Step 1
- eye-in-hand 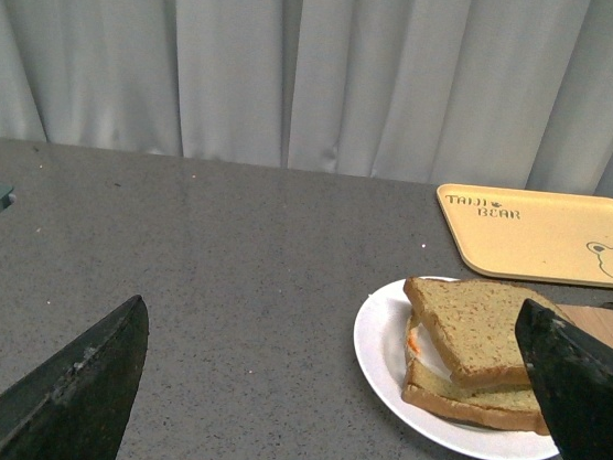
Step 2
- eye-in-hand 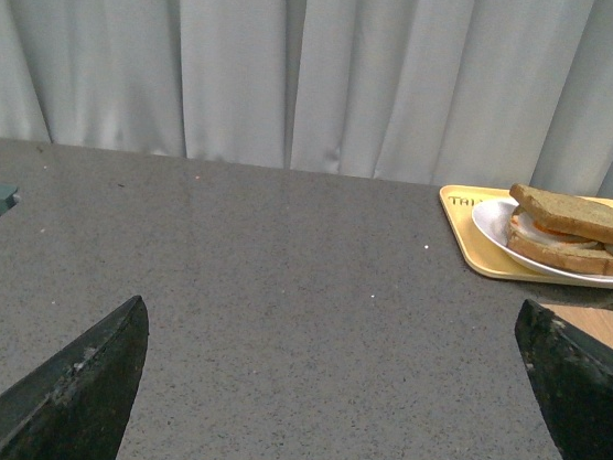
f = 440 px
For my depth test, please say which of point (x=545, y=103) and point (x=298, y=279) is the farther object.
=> point (x=545, y=103)
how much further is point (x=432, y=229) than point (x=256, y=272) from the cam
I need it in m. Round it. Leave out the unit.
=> 0.12
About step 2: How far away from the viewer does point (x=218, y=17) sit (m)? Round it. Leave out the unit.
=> 0.62
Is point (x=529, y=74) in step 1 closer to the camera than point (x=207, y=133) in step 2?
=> yes
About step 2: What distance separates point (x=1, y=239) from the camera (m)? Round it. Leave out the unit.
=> 0.52
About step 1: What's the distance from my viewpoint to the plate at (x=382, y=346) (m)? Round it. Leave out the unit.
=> 0.41
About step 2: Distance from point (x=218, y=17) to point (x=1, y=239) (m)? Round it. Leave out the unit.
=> 0.41
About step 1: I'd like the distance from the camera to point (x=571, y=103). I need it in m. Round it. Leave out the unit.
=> 0.66
